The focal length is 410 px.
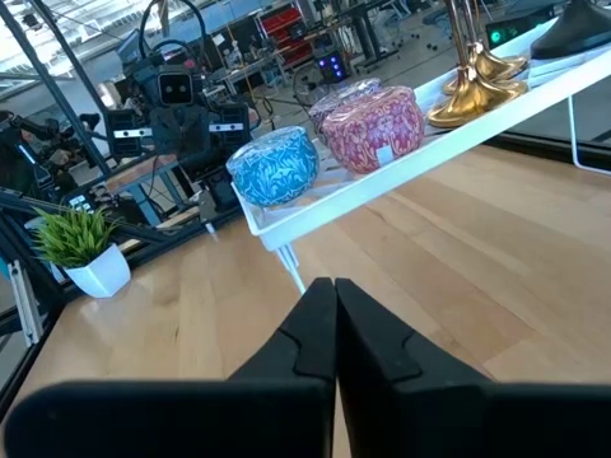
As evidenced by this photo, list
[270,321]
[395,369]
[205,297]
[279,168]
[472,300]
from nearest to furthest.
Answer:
[395,369] → [279,168] → [472,300] → [270,321] → [205,297]

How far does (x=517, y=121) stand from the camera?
0.257m

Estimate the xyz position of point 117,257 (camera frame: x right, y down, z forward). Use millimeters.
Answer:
(-311, 47, 675)

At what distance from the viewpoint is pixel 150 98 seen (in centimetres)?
56.6

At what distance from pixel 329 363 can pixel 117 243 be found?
0.735 meters

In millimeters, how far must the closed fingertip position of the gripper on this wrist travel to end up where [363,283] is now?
320

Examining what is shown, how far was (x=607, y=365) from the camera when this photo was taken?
0.251 m

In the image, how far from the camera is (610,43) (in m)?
0.296

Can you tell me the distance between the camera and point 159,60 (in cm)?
58.8

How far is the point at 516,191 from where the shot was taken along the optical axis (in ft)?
1.496

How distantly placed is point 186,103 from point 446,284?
413 millimetres

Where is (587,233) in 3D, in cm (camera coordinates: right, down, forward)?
(24.1, 0.4, 35.4)

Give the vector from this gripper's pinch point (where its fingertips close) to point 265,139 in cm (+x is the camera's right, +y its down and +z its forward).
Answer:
(-3.7, -8.2, 18.4)

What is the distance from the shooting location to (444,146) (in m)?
0.251

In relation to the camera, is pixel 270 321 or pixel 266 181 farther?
pixel 270 321

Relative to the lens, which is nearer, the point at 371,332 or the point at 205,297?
the point at 371,332

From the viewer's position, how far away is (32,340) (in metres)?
0.632

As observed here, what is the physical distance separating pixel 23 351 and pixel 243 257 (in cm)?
37.5

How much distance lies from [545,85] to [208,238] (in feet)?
1.865

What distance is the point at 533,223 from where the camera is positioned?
396 millimetres

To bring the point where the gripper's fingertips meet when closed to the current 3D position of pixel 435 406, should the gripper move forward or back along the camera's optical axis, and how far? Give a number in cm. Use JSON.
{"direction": "back", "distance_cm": 6.3}

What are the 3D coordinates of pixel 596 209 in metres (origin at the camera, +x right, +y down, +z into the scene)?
(0.263, -0.018, 0.375)

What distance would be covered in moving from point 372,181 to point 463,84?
0.368 feet

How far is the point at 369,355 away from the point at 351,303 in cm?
1.9

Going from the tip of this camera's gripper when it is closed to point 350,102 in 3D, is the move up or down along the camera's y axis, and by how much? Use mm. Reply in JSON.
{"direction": "up", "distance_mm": 103}

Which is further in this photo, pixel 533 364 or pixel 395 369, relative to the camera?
pixel 533 364

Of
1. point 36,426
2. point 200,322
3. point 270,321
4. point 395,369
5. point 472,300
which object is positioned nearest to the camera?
point 36,426
